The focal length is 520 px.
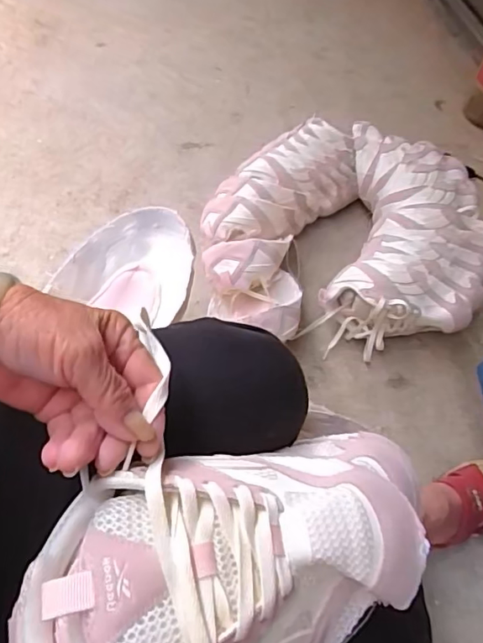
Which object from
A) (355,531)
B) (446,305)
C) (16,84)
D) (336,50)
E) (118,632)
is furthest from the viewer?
(336,50)

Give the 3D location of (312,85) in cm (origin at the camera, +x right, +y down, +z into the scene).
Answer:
(18.6, -61.6, 133.3)

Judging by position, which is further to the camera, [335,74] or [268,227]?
[335,74]

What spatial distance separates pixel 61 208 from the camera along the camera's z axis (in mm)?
1024

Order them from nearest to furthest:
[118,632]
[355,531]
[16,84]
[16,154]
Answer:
1. [118,632]
2. [355,531]
3. [16,154]
4. [16,84]

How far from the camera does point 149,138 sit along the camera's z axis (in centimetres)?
116.0

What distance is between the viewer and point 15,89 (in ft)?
4.025

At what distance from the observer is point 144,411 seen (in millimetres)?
277

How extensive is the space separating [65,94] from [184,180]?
0.401 meters

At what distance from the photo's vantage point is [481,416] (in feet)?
2.638

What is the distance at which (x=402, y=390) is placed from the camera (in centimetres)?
82.6

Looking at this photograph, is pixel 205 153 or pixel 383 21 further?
pixel 383 21

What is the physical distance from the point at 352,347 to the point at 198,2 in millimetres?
1203

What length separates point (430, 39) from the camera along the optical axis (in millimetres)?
1423

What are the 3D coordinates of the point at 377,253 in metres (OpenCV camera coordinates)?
(0.221, -0.111, 0.837)

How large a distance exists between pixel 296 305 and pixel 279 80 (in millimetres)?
832

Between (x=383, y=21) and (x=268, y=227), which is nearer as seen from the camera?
(x=268, y=227)

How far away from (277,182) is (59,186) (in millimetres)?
470

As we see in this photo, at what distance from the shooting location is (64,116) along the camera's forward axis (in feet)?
3.830

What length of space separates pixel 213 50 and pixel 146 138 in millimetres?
425

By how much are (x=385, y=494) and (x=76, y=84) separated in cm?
123.9

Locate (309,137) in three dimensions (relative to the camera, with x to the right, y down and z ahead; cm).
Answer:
(13.0, -35.4, 98.3)

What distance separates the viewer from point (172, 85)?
4.182 feet
